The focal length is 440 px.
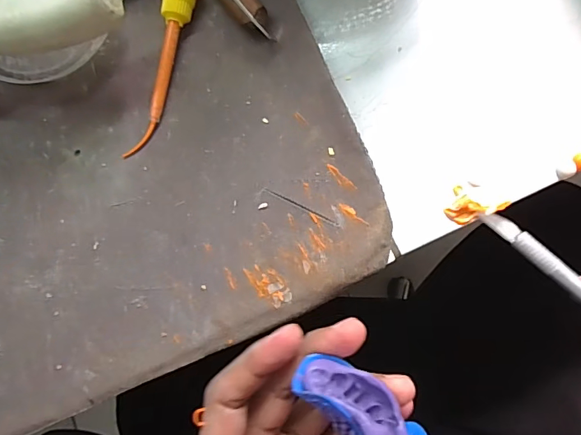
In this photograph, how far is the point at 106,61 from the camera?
222 millimetres

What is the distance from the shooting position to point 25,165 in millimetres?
220

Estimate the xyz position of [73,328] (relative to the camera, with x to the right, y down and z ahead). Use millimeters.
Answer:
(-99, 50, 211)

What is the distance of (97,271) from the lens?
213 millimetres

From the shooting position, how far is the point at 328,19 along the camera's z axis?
0.704 ft

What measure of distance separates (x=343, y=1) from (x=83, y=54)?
131mm

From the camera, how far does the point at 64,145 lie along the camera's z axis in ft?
0.724

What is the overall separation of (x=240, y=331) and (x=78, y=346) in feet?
0.243

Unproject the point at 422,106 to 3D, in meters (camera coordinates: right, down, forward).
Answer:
(0.065, -0.055, 0.209)

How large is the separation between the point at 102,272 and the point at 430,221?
156 millimetres

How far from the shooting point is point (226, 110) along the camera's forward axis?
0.214 metres

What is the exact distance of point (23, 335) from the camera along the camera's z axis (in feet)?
0.699

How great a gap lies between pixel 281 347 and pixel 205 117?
0.113 m

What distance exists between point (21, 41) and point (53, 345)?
0.134m

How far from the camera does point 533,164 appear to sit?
7.90 inches

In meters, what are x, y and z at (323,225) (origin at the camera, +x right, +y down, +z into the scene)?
(0.016, 0.003, 0.205)

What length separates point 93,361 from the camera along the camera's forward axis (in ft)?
0.682
